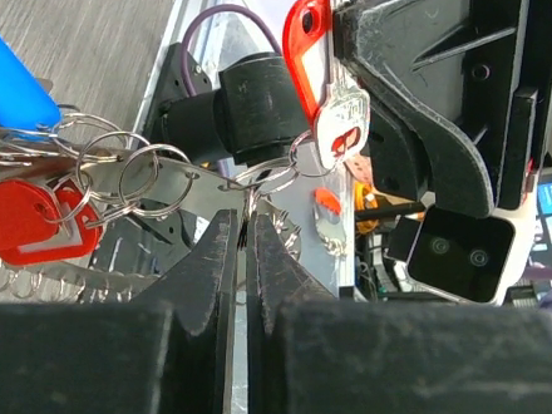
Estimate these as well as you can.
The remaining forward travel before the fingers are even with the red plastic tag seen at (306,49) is 1.9 centimeters.
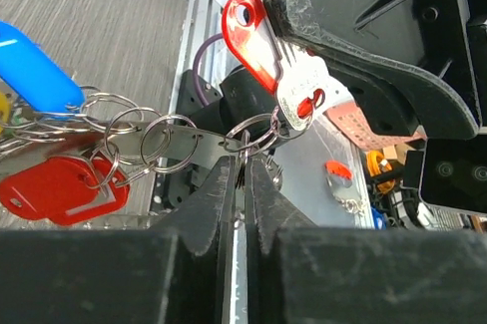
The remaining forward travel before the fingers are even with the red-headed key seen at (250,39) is 1.1 centimeters.
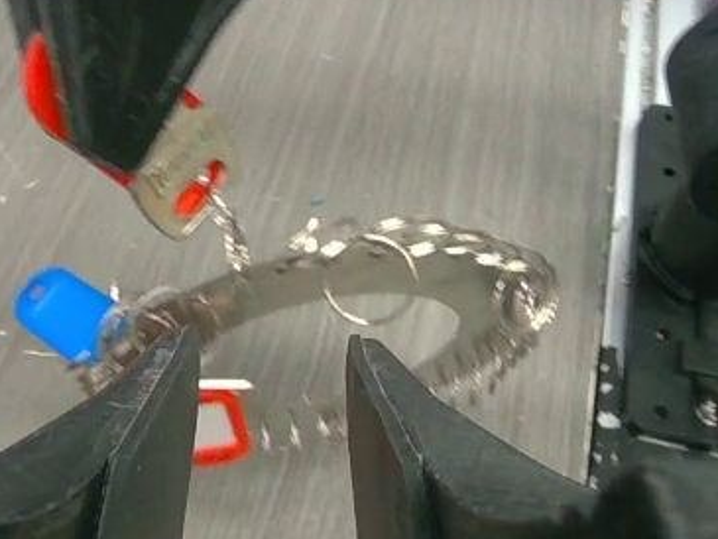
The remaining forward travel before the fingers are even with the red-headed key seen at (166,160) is 2.1 centimeters.
